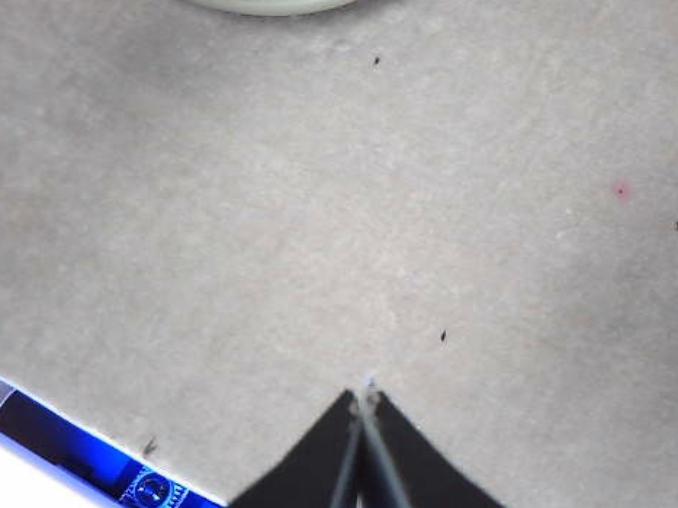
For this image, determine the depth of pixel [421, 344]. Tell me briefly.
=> 0.353 m or so.
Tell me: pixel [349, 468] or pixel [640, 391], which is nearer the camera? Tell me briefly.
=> Going with pixel [349, 468].
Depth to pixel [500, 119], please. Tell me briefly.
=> Roughly 0.383 m from the viewpoint.
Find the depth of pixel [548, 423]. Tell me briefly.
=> Looks like 0.342 m.
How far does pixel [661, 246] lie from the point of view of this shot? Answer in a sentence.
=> It's 0.365 m away.
